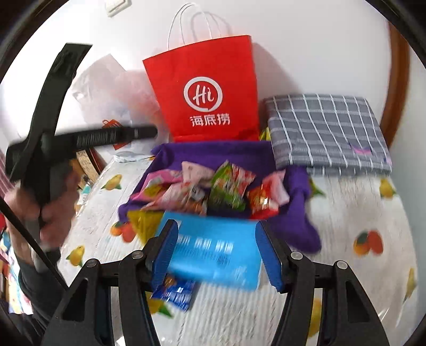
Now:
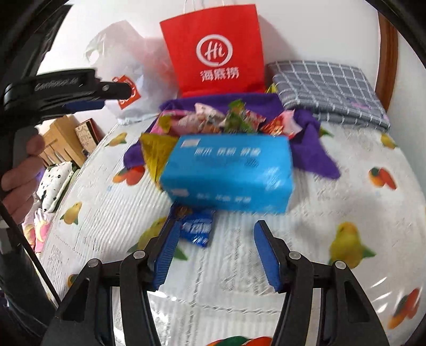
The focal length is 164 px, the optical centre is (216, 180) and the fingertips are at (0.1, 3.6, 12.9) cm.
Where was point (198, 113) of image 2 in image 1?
[183, 181]
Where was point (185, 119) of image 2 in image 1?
[168, 195]
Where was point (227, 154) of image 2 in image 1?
[203, 247]
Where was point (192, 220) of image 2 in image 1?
[177, 289]
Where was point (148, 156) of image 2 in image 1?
[137, 228]
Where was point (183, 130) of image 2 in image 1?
[166, 206]
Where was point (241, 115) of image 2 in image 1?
[225, 188]
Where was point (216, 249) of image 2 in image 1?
[195, 312]
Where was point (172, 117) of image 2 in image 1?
[158, 184]
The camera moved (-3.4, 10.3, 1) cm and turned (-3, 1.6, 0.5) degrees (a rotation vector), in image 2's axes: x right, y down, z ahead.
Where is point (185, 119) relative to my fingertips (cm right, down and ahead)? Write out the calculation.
Same point in image 1: (168, 195)
Lens distortion: small
Without the rotation = (168, 195) rotated by (3, -1.6, -0.5) degrees = (163, 187)
Shift in y = 187 - 119 = 68 px
Pixels from centre = 187 - 180 = 7 px
Depth = (focal length * move down - pixels from centre * move ahead) / shift = (164 * 10.3 - 7 * 1) / 68 = (1689.2 - 7) / 68 = 1682.2 / 68 = 24.7 cm
Right of the camera: about -4.9 cm
Down from the camera: about -9.8 cm
From the fingertips = (right, down, depth) - fingertips = (-4.9, -9.8, 24.7) - (0.1, 3.6, 12.9) = (-5.0, -13.4, 11.8) cm
Between the fingers? no
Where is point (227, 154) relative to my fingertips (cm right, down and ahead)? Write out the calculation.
Same point in image 1: (203, 247)
Lens distortion: small
Without the rotation = (203, 247) rotated by (3, -1.6, -0.5) degrees = (199, 237)
Shift in y = 237 - 154 = 83 px
Pixels from centre = 237 - 180 = 57 px
Depth = (focal length * move down - pixels from centre * move ahead) / shift = (164 * 10.3 - 57 * 1) / 83 = (1689.2 - 57) / 83 = 1632.2 / 83 = 19.7 cm
Right of the camera = (x - centre x) * depth / focal length = (227 - 216) * 19.7 / 164 = 1.3 cm
Down from the camera = (y - centre y) * depth / focal length = (154 - 180) * 19.7 / 164 = -3.1 cm
From the fingertips = (right, down, depth) - fingertips = (1.3, -3.1, 19.7) - (0.1, 3.6, 12.9) = (1.2, -6.7, 6.8) cm
Between the fingers? no
